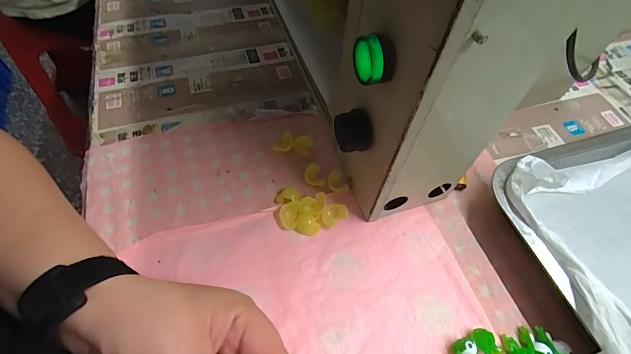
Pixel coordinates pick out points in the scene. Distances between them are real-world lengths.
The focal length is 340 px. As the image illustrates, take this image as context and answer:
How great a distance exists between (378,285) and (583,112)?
334 millimetres

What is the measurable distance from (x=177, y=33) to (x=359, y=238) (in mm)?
372

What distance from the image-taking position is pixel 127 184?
1.016ft

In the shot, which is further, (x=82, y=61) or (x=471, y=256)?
(x=82, y=61)

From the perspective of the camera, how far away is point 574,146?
1.023ft

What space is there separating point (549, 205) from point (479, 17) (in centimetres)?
24.2

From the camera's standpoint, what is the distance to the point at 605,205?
31.0cm

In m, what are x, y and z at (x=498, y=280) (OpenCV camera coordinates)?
(0.150, 0.085, 0.277)

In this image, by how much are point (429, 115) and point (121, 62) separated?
0.389 m

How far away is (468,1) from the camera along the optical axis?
13.1cm

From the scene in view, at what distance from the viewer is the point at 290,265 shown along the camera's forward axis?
0.898ft

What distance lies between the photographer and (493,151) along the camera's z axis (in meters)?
0.352

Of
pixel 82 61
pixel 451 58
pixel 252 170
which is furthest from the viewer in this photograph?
pixel 82 61

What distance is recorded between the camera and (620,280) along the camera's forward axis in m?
0.273

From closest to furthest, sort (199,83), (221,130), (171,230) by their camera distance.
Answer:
(171,230) → (221,130) → (199,83)

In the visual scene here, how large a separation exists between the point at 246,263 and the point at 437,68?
20.1cm

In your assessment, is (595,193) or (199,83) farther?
(199,83)

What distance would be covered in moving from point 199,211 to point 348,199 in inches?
5.23

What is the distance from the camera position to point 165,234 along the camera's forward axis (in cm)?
27.9

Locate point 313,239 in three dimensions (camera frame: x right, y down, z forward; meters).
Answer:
(-0.002, 0.054, 0.287)

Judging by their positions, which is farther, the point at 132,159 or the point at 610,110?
the point at 610,110

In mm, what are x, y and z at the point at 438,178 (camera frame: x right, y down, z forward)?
(99, 2, 271)

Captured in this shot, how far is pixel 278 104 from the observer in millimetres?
380
